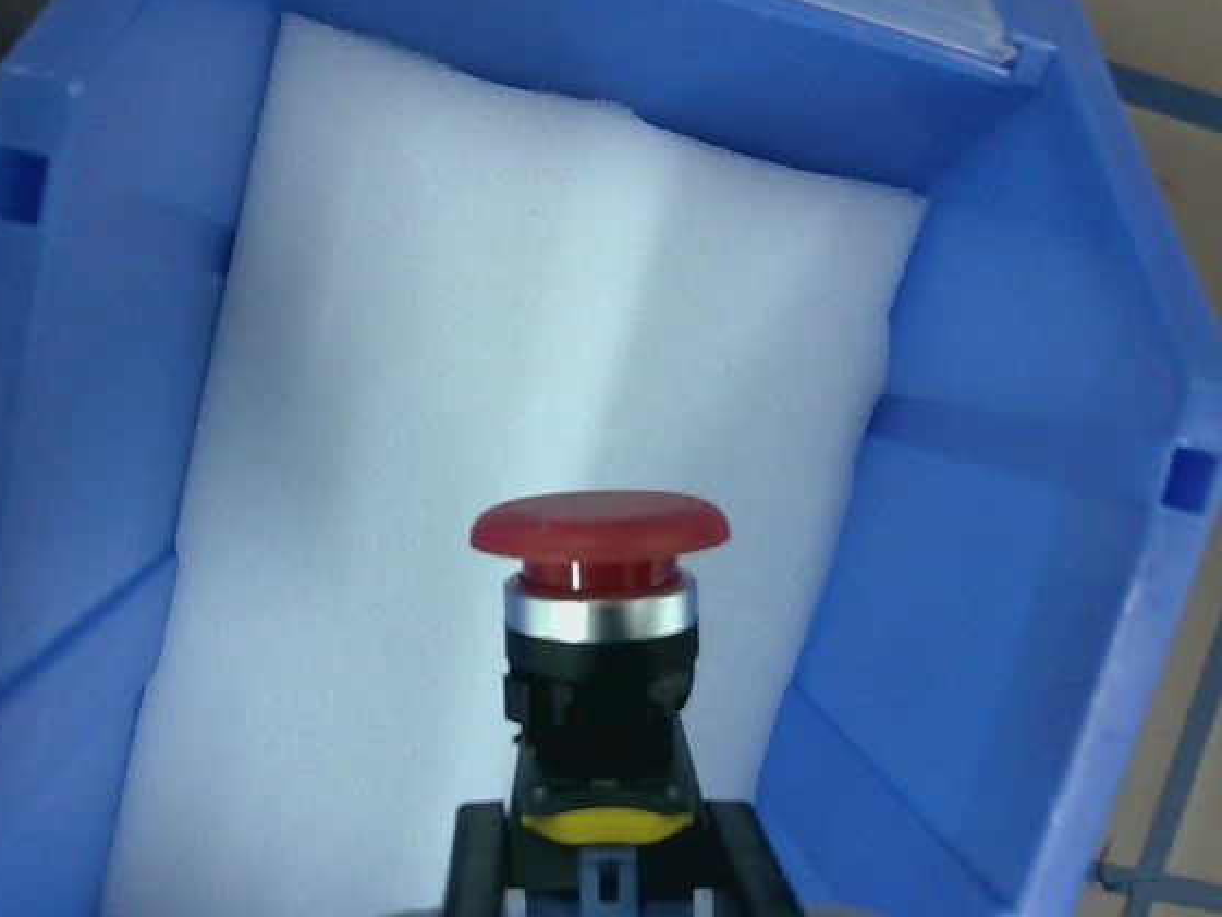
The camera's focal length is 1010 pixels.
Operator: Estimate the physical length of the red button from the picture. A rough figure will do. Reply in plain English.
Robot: 0.04 m.
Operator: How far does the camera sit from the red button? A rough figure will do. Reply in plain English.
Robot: Estimated at 0.16 m.
